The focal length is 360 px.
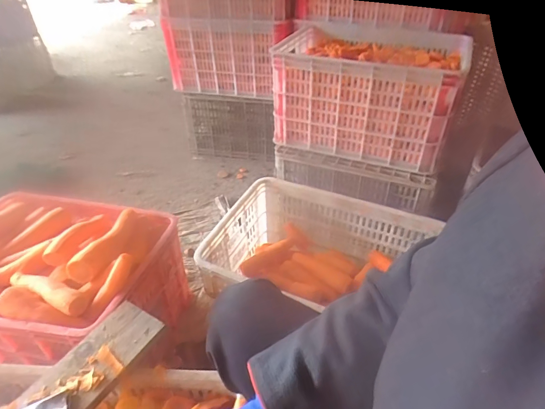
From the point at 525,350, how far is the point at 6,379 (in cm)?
74.1

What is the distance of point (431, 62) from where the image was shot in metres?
1.047

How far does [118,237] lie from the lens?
2.600 feet

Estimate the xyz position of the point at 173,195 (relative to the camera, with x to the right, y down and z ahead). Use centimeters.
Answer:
(-40.3, -3.7, 147.5)

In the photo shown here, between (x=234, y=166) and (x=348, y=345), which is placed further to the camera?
(x=234, y=166)

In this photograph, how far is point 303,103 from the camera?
3.334ft

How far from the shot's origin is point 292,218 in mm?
1039

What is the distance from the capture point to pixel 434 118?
2.912 feet

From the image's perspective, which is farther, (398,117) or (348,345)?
(398,117)

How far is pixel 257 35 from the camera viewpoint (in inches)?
50.82

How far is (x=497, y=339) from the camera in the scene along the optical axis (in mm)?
197

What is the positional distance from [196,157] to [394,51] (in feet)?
3.141

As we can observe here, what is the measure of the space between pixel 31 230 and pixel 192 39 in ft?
2.787

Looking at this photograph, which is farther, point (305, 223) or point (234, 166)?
point (234, 166)

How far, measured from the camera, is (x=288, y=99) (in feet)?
3.368

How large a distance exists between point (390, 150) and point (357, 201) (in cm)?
19.6

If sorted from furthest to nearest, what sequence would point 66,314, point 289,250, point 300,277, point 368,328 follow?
point 289,250 → point 300,277 → point 66,314 → point 368,328

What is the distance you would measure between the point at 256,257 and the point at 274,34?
0.835m

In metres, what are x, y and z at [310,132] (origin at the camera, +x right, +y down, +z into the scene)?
(0.110, -0.212, 1.062)

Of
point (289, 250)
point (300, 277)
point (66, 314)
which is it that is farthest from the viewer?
point (289, 250)

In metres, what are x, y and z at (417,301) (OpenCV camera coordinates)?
(0.103, 0.069, 0.258)

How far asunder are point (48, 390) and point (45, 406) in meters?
0.028

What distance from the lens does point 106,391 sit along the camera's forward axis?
1.810 feet
